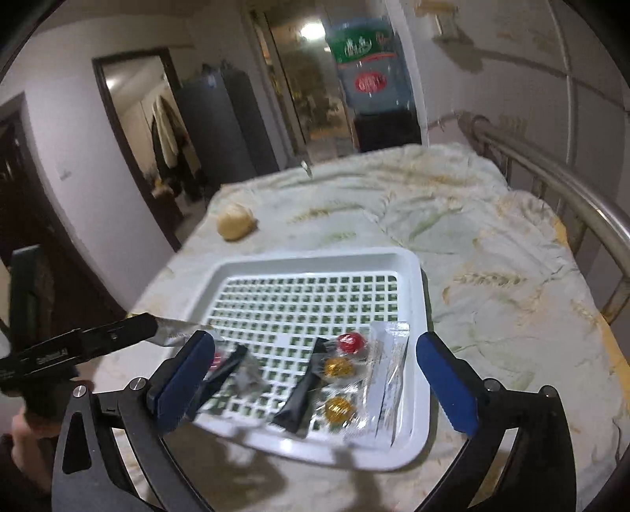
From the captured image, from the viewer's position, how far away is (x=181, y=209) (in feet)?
10.570

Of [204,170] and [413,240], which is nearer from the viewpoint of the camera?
[413,240]

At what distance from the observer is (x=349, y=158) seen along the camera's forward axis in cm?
58.0

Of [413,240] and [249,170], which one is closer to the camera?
[413,240]

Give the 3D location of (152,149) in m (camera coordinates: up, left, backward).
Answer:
(1.825, 2.572, -2.936)

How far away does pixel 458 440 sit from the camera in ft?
0.463

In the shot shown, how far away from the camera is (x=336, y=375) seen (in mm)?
211

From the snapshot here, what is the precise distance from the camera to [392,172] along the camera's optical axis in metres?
0.512

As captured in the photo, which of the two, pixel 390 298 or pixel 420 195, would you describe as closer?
pixel 390 298

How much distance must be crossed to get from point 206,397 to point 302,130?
2.814m

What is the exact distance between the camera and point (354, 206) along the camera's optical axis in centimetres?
46.9

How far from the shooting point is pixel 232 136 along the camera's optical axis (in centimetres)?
174.9

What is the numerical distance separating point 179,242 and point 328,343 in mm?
1864

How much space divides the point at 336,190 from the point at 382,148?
1.370ft

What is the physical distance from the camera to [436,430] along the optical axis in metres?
0.158

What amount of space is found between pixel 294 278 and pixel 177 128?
3.497m

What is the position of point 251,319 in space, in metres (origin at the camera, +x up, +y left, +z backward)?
(-0.075, 0.082, -0.310)
